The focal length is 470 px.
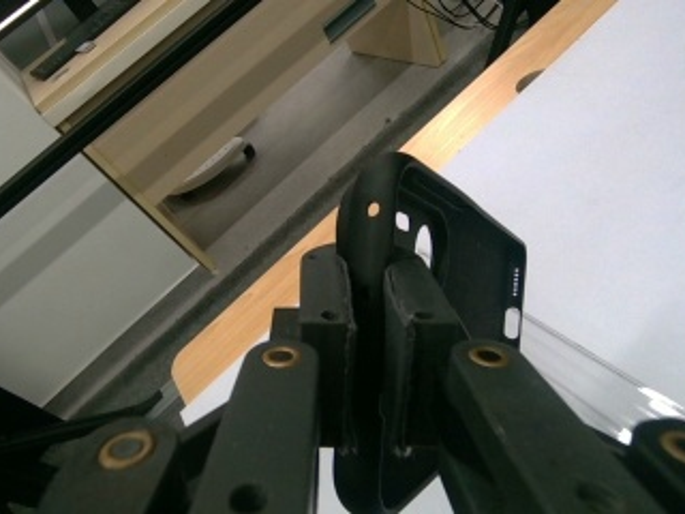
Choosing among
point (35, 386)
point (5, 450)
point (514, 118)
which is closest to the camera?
point (514, 118)

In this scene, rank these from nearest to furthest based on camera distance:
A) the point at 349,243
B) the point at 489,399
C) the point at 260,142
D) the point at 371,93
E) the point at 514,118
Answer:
1. the point at 489,399
2. the point at 349,243
3. the point at 514,118
4. the point at 371,93
5. the point at 260,142

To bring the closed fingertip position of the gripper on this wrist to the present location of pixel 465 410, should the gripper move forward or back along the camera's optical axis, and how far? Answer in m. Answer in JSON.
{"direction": "back", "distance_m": 0.046}

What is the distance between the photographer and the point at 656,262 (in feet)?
1.169

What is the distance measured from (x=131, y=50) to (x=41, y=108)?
0.878 feet

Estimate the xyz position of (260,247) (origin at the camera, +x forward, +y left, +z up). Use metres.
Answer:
(1.595, 0.288, 0.033)

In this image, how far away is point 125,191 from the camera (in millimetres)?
1318

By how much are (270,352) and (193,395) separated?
0.459 m

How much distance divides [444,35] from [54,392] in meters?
1.882

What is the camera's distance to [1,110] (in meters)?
1.051

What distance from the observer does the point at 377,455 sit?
0.095 m

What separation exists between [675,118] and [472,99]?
229 millimetres

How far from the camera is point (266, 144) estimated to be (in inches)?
78.48

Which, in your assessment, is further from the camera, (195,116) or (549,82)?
(195,116)

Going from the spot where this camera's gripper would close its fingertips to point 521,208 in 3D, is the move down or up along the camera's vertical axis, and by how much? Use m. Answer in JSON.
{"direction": "up", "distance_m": 0.052}

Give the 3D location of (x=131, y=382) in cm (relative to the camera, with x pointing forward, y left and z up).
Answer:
(145.5, 68.3, -40.5)

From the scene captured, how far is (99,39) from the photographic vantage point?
124.8cm

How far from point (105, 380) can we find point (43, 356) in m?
0.213

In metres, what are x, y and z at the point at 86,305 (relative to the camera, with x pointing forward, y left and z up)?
(1.383, 0.793, -0.149)

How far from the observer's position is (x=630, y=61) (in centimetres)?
49.3

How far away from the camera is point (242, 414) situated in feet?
0.197

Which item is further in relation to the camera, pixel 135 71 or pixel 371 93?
pixel 371 93

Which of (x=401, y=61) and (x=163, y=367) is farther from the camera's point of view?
(x=401, y=61)

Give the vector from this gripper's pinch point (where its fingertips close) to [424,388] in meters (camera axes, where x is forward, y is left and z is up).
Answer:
(-0.032, -0.012, -0.016)

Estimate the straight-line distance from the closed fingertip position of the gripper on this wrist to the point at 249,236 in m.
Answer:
1.585

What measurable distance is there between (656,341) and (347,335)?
1.064 ft

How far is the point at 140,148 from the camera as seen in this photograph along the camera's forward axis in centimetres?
131.2
